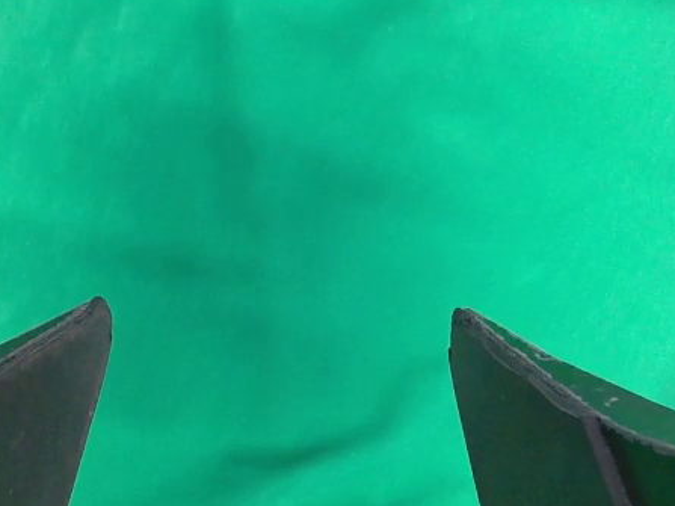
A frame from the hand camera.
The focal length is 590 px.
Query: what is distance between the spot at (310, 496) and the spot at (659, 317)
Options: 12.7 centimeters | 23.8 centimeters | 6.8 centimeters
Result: 23.8 centimeters
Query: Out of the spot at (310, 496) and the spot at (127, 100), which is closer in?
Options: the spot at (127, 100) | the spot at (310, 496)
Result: the spot at (127, 100)
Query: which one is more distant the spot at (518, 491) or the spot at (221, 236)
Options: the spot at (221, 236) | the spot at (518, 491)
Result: the spot at (221, 236)
